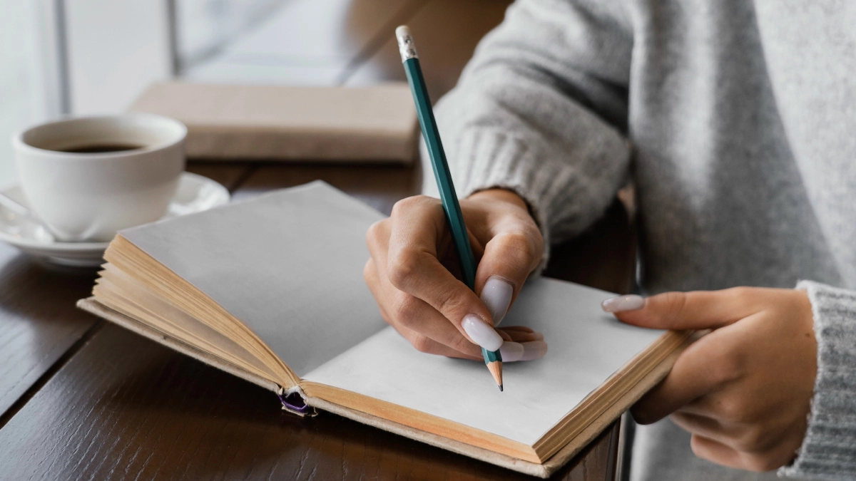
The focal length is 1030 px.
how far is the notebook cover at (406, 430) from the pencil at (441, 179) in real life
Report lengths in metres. Estimated: 0.121 metres.
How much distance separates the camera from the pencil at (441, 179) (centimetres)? Looks like 48.2 centimetres.
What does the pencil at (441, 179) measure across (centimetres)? Roughly 0.6 centimetres.
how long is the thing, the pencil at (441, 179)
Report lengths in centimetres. I make the pencil at (441, 179) about 17.5 centimetres.
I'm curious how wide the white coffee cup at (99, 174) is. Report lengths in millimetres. Something like 95 millimetres.
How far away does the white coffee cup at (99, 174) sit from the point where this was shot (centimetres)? Around 57.8 centimetres.
